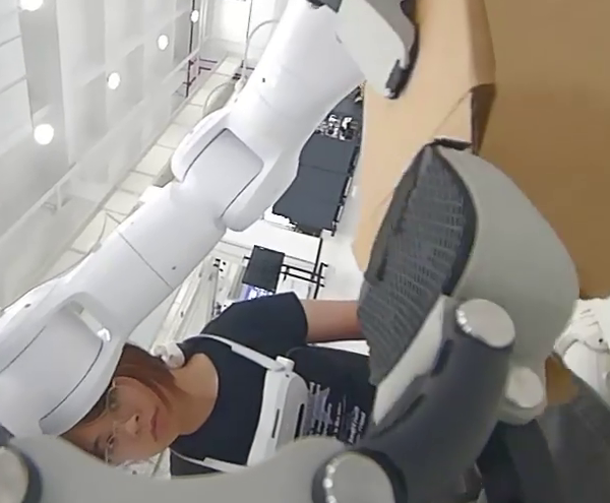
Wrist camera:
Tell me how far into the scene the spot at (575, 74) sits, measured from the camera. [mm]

129 millimeters from the camera.

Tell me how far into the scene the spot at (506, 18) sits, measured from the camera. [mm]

131 millimeters from the camera.

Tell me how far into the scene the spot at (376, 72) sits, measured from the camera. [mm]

175 millimeters from the camera.

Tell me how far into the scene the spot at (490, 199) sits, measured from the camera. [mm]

94 millimeters from the camera.

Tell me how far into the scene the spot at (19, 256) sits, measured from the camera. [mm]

5022 millimeters from the camera.

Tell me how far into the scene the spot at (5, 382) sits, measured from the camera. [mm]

422 millimeters from the camera.

